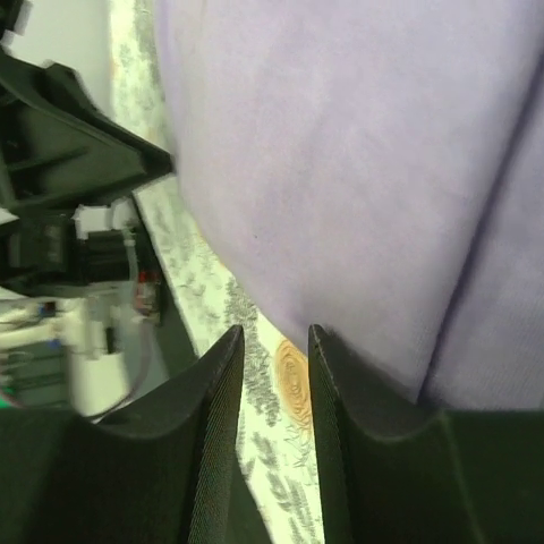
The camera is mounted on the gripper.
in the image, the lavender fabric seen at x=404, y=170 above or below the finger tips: above
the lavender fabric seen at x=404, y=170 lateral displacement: right: 2.8 cm
